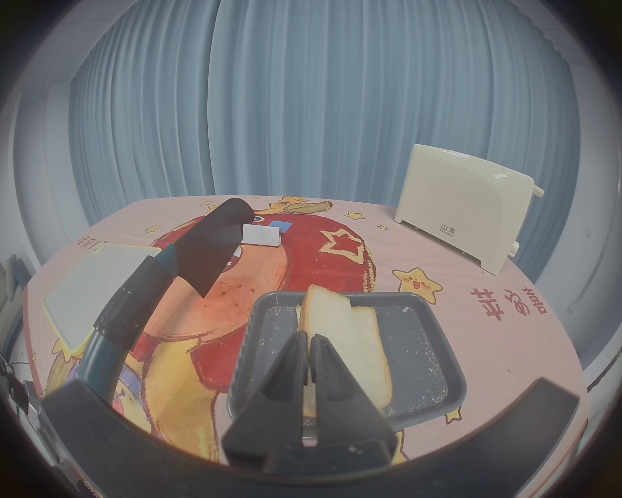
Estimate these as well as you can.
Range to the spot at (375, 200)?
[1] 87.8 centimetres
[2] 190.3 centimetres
1
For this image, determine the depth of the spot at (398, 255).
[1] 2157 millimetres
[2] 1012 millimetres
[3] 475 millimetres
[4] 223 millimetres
4
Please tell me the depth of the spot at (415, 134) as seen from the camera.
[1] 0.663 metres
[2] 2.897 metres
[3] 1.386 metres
1
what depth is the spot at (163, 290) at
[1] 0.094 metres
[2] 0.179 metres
1
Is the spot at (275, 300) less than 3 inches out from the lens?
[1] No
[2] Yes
1
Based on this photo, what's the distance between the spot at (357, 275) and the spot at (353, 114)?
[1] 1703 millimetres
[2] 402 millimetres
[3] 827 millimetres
3
